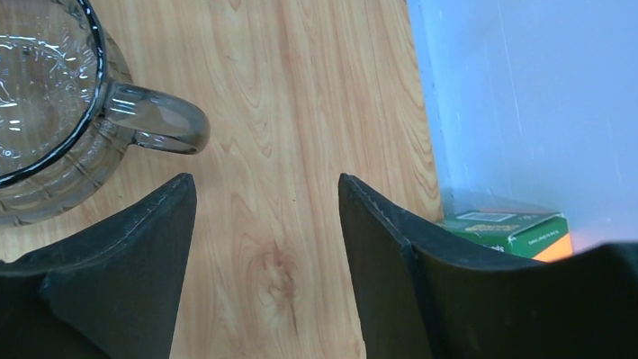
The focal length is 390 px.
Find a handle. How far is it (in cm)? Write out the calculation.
Position in the image: (166, 120)
Edges: (105, 107), (209, 134)
Size in pixels = sqrt((209 - 105)^2 + (134 - 107)^2) = 107 px
Physical size: about 3.9 cm
Distance = focal length * physical size / size in pixels = 390 * 3.9 / 107 = 14.2 cm
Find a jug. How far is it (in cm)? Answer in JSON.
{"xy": [21, 111], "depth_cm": 18.8}
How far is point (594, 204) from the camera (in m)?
0.241
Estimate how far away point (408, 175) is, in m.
0.294
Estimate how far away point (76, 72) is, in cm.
20.0
